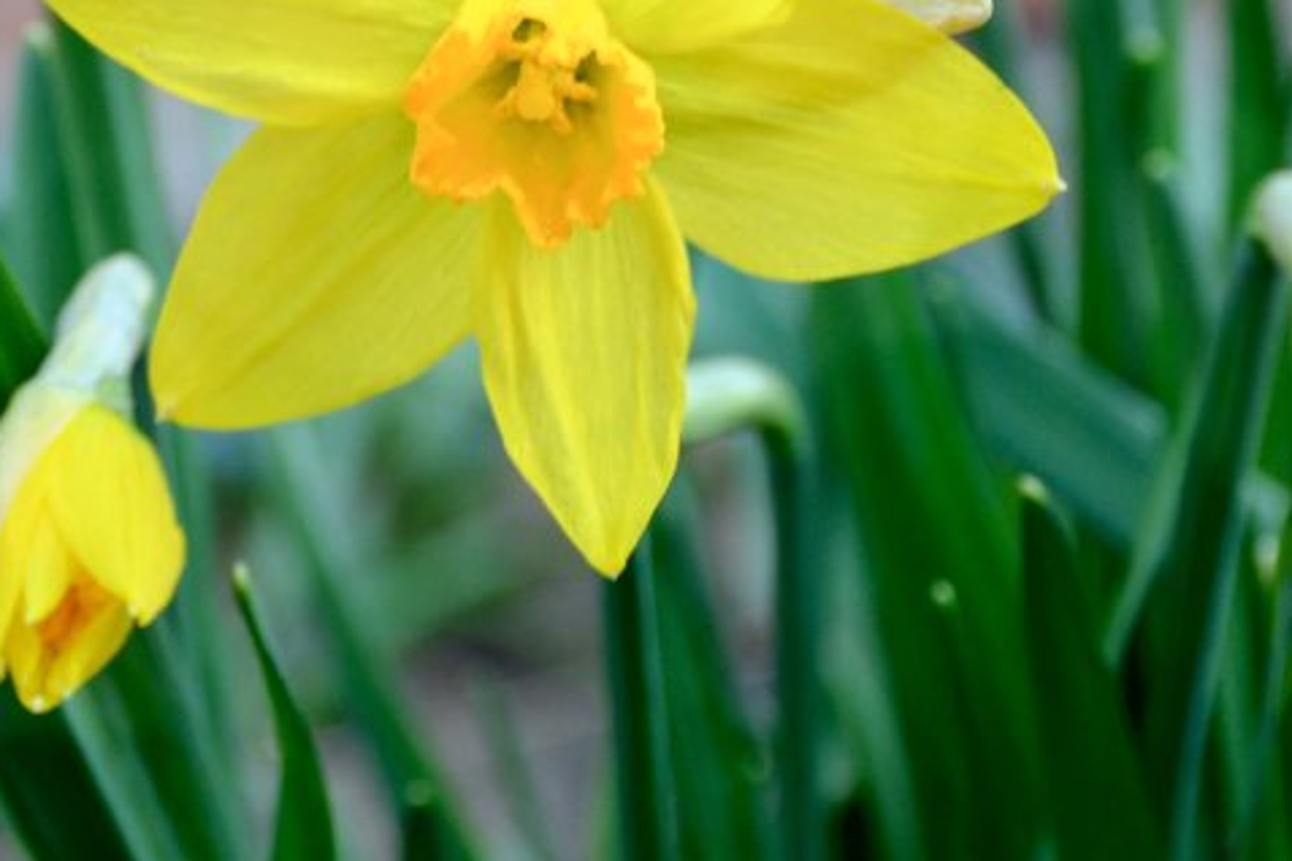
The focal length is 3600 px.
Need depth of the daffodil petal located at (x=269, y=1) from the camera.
25.3 cm.
